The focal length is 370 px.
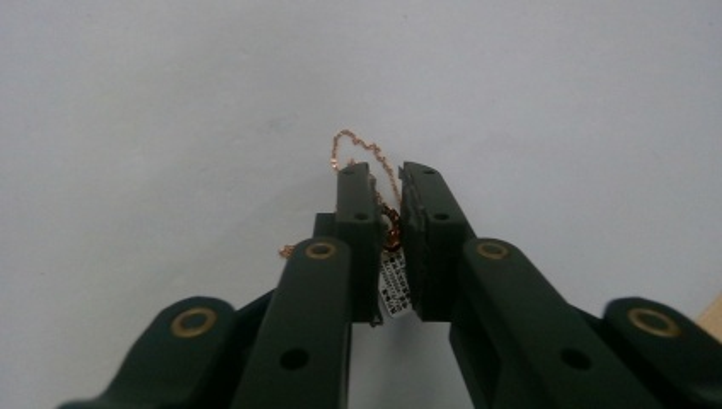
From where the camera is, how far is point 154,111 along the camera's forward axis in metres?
0.118

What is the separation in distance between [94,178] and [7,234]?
2.8 cm

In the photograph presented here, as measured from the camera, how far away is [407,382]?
103 millimetres

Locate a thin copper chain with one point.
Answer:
(372, 145)

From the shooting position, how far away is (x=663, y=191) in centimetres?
11.7

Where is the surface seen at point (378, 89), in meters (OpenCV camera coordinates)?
(0.006, -0.038, 0.122)

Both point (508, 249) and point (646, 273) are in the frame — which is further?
point (646, 273)

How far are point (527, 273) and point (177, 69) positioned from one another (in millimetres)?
120

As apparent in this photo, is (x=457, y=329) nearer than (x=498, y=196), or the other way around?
(x=457, y=329)

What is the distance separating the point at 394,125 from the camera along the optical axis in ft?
0.392

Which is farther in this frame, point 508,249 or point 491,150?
point 491,150

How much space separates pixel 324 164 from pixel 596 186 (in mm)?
87

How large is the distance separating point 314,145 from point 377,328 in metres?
0.058

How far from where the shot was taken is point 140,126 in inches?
4.60

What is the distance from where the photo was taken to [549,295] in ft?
0.199

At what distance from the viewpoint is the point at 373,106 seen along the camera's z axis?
121mm

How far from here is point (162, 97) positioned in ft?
0.391

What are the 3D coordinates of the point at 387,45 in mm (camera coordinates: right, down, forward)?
(9, -54, 126)
